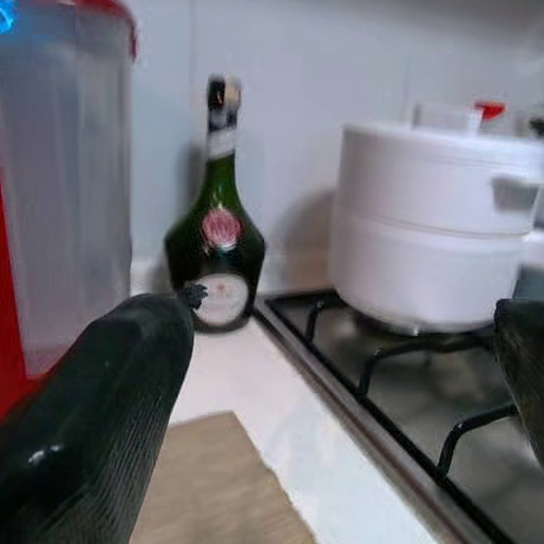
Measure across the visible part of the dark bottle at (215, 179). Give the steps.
True span ≈ 23.1 cm
Edges: (215, 77), (215, 331)
Span in pixels = 331 − 77 = 254 px
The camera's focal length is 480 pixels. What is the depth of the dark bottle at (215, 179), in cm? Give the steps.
Depth = focal length × true span / span in pixels = 480 × 23.1 / 254 = 43.7 cm
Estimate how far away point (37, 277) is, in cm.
27.0
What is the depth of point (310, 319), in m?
0.488
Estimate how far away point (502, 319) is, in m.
0.097
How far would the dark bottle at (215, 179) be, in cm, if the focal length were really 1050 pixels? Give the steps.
Depth = focal length × true span / span in pixels = 1050 × 23.1 / 254 = 95.5 cm
